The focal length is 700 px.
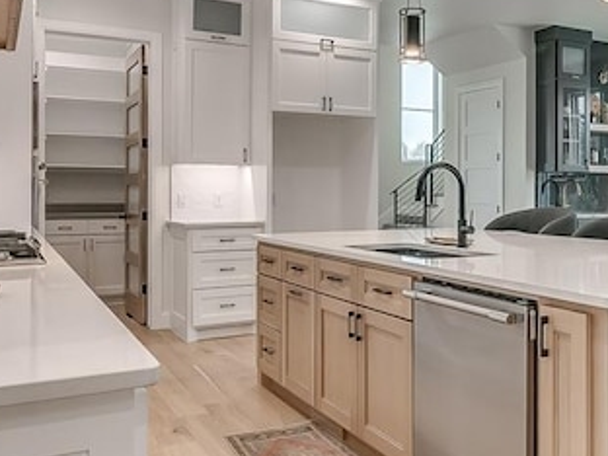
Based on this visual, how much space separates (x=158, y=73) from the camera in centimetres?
561

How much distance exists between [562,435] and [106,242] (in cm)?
605

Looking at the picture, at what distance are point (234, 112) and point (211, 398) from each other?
99.2 inches

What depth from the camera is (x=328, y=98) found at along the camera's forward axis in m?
5.68

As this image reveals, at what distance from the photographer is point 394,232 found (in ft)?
12.9

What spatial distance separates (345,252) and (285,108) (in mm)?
2788

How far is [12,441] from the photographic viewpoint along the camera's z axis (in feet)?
3.28

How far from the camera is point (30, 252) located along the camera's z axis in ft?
8.59

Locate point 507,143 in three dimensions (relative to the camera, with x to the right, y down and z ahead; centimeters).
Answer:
(219, -91, 723)

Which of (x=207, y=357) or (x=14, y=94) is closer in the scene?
(x=14, y=94)

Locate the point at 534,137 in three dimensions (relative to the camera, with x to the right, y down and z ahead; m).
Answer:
(2.43, -0.95, 7.04)

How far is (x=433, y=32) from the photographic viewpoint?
747 centimetres

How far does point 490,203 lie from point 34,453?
6926 mm

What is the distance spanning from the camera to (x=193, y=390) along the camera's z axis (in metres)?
4.08

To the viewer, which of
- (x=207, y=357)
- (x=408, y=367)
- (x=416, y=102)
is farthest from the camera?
(x=416, y=102)

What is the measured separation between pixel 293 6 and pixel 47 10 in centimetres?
179

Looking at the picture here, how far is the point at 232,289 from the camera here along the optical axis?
544cm

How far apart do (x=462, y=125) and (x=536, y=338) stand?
252 inches

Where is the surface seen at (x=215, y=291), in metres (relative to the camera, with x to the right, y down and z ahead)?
(-0.63, 0.46, 5.39)

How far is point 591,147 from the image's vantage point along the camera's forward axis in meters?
7.51

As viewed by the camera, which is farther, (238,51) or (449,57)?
(449,57)

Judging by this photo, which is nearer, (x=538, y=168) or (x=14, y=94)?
(x=14, y=94)

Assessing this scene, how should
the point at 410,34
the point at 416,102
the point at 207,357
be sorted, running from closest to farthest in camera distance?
the point at 410,34 < the point at 207,357 < the point at 416,102
